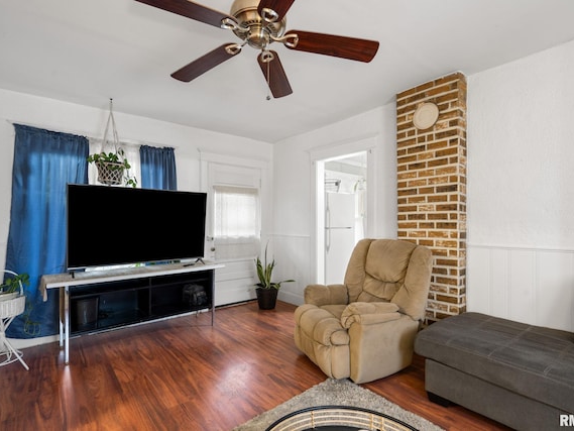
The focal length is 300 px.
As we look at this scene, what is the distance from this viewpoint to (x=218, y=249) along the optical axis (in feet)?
14.1

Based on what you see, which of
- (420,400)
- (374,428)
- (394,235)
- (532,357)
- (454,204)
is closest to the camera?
(374,428)

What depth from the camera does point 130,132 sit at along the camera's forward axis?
3.57 metres

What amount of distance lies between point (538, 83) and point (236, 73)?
2.42 meters

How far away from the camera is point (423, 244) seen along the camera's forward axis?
2.86 meters

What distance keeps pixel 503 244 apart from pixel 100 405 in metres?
3.30

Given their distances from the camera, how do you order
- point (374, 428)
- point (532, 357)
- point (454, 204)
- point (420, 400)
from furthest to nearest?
1. point (454, 204)
2. point (420, 400)
3. point (532, 357)
4. point (374, 428)

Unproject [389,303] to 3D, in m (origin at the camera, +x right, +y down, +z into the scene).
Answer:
(0.88, 0.75, 2.52)

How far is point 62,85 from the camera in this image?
2772mm

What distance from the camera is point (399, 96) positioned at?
9.91 feet

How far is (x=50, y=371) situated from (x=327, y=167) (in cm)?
455

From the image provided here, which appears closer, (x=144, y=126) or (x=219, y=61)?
(x=219, y=61)

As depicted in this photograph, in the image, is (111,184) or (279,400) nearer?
(279,400)

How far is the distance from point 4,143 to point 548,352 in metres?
4.68

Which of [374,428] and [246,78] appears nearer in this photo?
[374,428]

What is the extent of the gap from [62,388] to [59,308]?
3.59 feet

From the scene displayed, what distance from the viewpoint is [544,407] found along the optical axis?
1561mm

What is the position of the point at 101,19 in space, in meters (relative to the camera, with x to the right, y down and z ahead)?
(-1.19, -1.26, 1.89)

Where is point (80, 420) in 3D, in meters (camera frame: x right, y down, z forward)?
(-1.31, 1.29, 1.86)

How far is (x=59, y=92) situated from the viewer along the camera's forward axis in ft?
9.58

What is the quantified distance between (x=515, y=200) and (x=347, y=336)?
5.79ft

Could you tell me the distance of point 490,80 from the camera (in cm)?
256

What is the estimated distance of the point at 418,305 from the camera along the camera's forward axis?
96.2 inches
